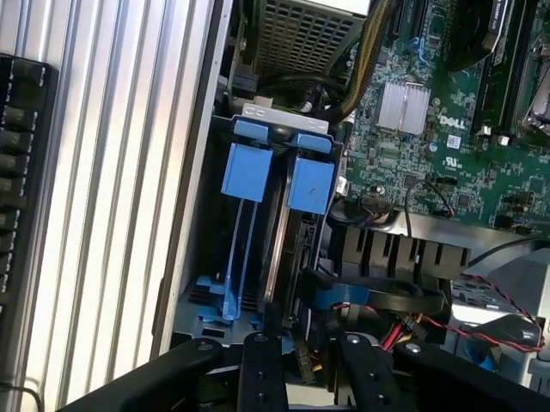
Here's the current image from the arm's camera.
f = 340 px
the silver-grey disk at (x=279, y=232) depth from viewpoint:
182 mm
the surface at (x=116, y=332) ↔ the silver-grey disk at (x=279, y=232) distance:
244 mm
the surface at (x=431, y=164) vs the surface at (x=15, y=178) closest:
the surface at (x=15, y=178)
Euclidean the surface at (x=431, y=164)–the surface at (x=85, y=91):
334 mm
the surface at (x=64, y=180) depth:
314 mm
